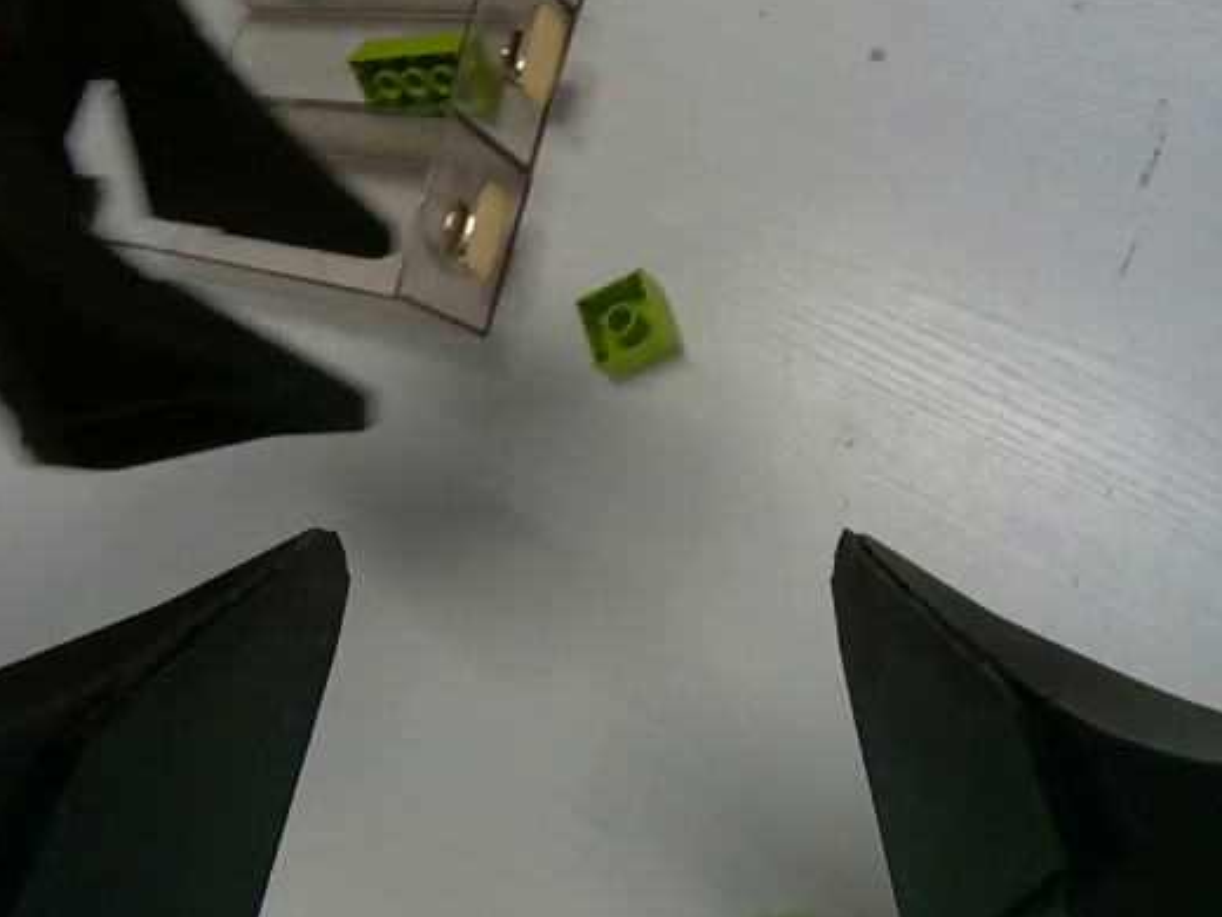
If this photo were rotated 180 degrees, would the lime-green lego at (623,318) end up to the right or left of the green brick at (417,71)? Answer: Left.
If someone meant to list the green brick at (417,71) and the lime-green lego at (623,318) from right to left but mistakenly went left to right, which would they name first, the lime-green lego at (623,318) or the green brick at (417,71)? Answer: The green brick.
Treating the image as a 2D array with row 0 at the bottom, is the lime-green lego at (623,318) in a higher-numbered row than the green brick at (417,71)? Answer: No.
